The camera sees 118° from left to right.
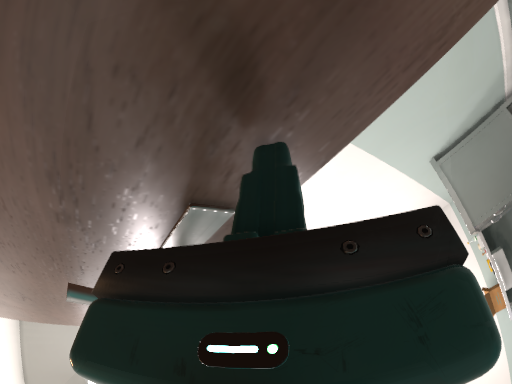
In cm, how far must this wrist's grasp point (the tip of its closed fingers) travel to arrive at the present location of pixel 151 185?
8.3

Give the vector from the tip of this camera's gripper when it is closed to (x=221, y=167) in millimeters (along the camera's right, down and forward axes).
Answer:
(-33, 5, 11)

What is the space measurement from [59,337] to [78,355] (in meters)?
2.061

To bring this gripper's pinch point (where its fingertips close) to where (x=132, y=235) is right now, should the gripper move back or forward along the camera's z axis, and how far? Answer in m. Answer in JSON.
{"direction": "forward", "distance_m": 0.058}

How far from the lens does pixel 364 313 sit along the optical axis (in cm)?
4.2

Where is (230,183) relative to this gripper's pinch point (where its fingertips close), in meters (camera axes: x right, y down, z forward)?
(-0.029, 0.015, 0.028)

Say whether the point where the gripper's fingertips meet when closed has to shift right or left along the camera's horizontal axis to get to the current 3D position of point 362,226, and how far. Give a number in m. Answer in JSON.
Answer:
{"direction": "right", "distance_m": 0.017}

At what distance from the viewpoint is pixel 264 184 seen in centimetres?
11.2

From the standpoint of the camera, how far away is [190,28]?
0.268 ft

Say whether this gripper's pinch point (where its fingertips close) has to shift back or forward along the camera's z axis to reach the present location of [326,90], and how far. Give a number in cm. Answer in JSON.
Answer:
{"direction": "back", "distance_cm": 2.5}

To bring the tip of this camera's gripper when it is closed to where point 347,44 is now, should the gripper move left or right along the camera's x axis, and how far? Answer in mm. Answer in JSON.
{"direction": "right", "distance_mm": 34}

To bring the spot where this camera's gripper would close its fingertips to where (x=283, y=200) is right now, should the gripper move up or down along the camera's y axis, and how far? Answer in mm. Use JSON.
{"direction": "down", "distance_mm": 24}

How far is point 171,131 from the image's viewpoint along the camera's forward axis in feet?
0.410

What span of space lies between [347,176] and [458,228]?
2687 mm

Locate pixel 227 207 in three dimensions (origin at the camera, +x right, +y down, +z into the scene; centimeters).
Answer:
(-2.4, 1.3, 20.6)

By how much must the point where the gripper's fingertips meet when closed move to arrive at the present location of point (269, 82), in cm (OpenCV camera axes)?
(-0.4, -3.3, -3.7)

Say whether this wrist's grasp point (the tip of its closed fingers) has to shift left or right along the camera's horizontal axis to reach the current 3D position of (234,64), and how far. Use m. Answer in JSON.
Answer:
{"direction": "left", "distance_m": 0.020}

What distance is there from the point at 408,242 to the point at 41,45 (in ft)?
0.472

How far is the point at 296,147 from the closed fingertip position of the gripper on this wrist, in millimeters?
22

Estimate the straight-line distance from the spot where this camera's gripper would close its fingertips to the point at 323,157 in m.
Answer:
0.049
